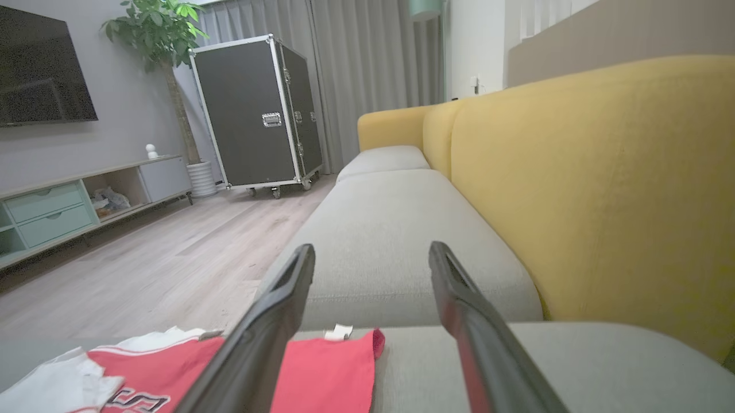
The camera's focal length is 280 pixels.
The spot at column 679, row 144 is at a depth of 0.33 metres.
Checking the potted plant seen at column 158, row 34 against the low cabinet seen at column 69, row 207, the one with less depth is the low cabinet.
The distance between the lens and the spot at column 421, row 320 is 0.49 metres.
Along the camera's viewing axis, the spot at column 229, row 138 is 2.46 metres out.
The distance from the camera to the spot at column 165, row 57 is 2.66 metres.
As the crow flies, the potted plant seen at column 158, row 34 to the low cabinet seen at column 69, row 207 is 1.76 metres.
